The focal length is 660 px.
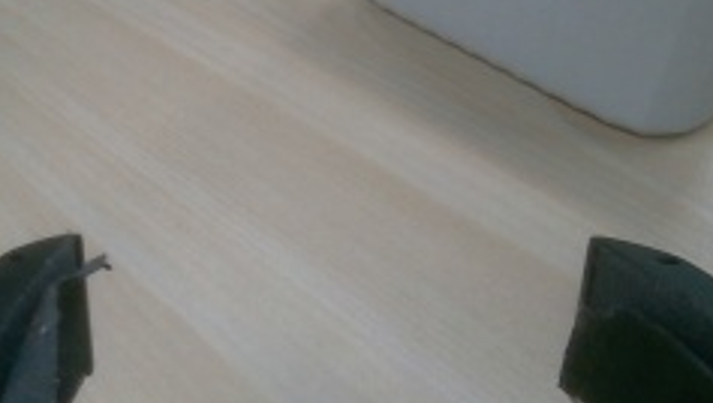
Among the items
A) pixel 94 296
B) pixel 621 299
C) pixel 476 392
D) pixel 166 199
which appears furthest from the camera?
pixel 166 199

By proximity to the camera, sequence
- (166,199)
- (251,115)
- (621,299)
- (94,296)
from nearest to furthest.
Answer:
(621,299), (94,296), (166,199), (251,115)

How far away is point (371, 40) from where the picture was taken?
0.257m

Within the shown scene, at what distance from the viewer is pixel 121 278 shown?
19.3 centimetres

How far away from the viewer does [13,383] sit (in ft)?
0.229

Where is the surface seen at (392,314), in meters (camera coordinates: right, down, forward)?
(0.009, 0.031, 0.182)

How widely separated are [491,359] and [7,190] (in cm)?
17.0

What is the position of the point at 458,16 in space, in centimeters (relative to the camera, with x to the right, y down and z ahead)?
(3.5, -6.5, 23.9)

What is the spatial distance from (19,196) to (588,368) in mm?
193

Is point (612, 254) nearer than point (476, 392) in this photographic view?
Yes

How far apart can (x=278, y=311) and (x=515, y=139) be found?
96mm

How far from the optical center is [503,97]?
0.233 meters

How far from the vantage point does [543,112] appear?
227 millimetres

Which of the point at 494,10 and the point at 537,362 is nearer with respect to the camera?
the point at 537,362

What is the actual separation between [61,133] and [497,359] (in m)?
0.172

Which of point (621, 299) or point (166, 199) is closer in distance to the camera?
point (621, 299)

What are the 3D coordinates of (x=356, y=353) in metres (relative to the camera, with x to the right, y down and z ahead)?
(0.000, 0.041, 0.175)

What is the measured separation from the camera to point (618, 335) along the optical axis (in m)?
0.093

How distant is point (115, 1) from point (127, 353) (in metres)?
0.178

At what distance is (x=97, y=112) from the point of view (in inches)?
9.50

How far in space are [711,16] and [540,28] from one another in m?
0.048

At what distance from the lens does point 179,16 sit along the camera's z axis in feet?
0.906

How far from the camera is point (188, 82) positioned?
24.9 cm
